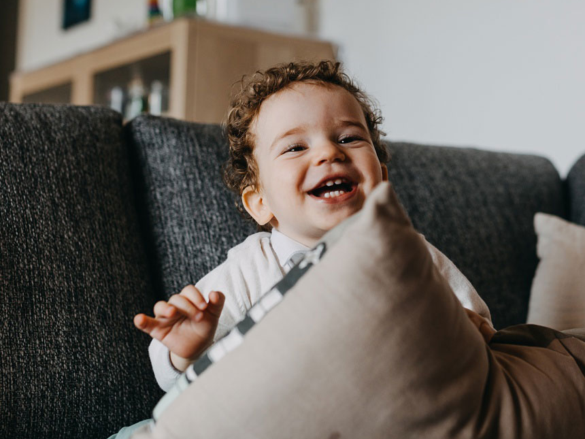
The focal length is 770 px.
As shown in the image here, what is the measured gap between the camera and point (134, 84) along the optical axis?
2.91 m

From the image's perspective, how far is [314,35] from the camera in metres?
2.99

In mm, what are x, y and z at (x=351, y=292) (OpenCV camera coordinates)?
(46, 57, 608)

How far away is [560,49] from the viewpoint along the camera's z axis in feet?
6.80

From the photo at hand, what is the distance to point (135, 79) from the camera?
290 cm

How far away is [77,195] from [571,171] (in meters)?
1.04

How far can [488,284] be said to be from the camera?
1.36 metres

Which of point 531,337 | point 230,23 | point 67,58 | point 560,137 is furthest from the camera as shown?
point 67,58

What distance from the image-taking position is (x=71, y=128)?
1157mm

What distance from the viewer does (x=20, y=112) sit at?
1121mm

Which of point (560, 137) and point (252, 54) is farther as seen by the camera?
point (252, 54)

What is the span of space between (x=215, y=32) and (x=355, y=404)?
7.04 ft

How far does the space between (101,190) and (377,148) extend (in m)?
0.41

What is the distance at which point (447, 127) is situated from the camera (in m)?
2.41

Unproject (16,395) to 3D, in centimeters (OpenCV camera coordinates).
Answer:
(-33, 21, 92)

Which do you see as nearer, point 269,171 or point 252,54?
point 269,171

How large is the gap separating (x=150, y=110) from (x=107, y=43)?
34 centimetres

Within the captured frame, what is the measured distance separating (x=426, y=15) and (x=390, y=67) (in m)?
0.23

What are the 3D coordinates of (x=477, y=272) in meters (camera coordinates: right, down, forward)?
(0.33, 0.09, 1.36)

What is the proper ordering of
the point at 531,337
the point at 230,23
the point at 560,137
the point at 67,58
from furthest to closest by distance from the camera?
the point at 67,58 > the point at 230,23 > the point at 560,137 > the point at 531,337

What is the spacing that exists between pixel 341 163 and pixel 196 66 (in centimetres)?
170

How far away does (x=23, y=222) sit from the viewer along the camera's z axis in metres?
1.02

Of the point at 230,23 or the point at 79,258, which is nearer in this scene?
the point at 79,258
